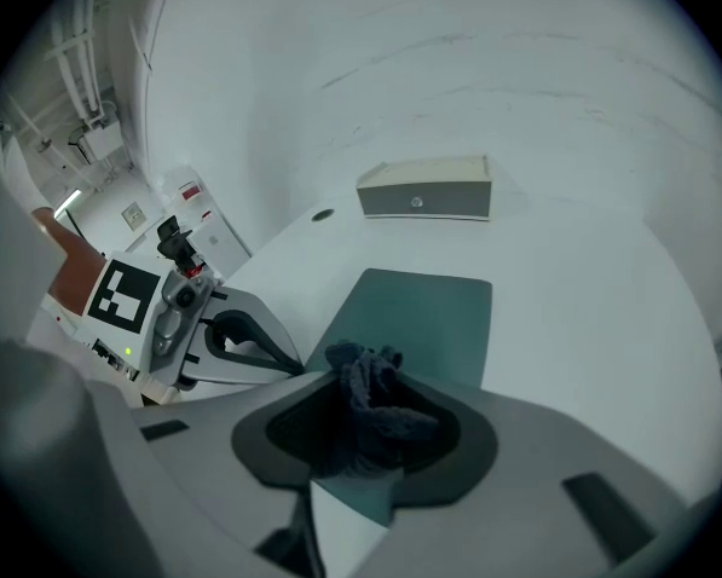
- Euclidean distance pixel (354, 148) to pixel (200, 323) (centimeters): 46.2
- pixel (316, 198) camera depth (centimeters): 56.3
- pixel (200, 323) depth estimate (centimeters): 13.1
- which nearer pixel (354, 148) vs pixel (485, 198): pixel (485, 198)
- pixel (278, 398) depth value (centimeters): 7.1
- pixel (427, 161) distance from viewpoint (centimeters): 31.0
